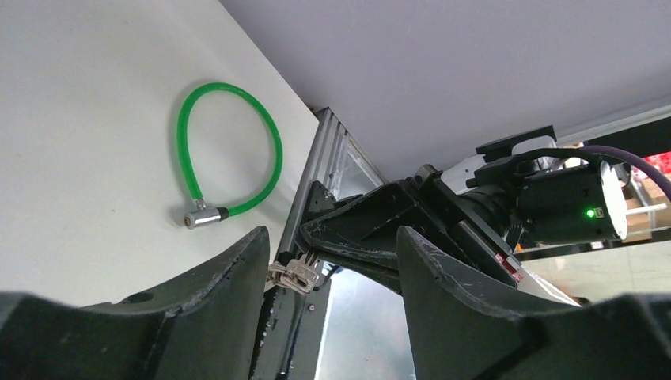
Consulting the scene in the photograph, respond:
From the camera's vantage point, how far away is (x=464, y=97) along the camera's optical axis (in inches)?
28.15

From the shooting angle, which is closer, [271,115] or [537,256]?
[271,115]

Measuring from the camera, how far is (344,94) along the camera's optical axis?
0.751 metres

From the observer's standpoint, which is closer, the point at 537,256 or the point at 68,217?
the point at 68,217

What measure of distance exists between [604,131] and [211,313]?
0.833 meters

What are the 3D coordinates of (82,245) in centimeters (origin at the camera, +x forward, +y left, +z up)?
(32.4, 24.5, -5.3)

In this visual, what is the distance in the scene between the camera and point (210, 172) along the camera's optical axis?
1.543 feet

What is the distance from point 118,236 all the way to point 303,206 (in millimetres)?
310

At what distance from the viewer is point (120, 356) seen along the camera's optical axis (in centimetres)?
5.2

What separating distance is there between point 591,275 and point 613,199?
4464 mm

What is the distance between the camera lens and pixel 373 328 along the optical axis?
69.1 cm

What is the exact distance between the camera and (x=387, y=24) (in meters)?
0.622

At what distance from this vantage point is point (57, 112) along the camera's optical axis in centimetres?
33.7

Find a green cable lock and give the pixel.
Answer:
(229,150)

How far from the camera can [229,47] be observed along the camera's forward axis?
0.575 metres

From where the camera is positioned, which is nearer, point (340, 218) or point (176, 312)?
point (176, 312)

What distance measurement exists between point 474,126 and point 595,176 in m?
0.574

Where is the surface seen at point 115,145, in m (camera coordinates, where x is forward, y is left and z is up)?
(0.375, 0.247, 0.051)
